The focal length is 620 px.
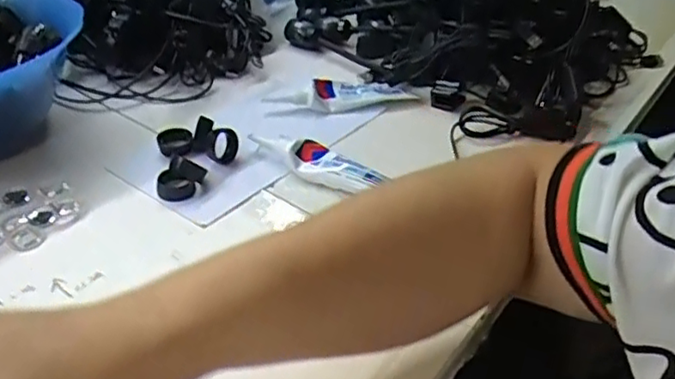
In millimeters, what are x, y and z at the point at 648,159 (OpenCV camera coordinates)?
(133, -13, 263)

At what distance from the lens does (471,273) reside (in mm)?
312

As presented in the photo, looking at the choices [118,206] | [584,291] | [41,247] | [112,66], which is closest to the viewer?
[584,291]

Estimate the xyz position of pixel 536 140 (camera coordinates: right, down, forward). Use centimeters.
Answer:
(18.5, -4.6, 57.2)

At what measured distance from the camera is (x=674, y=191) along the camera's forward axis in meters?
0.248

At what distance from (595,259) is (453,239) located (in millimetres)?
64

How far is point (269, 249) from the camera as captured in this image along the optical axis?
10.19 inches

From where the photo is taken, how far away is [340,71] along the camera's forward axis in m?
0.676

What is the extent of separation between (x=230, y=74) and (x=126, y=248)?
0.872 feet

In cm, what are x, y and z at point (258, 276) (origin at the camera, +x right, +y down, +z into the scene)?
(-3.2, 3.5, 24.8)

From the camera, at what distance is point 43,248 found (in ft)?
1.355

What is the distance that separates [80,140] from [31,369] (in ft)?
1.149

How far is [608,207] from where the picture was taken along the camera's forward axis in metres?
0.271

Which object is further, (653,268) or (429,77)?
(429,77)

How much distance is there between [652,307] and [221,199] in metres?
0.305

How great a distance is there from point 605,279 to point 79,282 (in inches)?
11.96

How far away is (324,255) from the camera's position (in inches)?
10.57

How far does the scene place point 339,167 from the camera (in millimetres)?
484

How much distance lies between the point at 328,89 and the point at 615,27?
357mm

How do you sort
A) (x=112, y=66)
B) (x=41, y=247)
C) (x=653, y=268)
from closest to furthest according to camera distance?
1. (x=653, y=268)
2. (x=41, y=247)
3. (x=112, y=66)

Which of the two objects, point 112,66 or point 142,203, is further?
point 112,66

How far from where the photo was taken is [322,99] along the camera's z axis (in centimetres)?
59.0

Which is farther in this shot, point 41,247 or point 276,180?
point 276,180
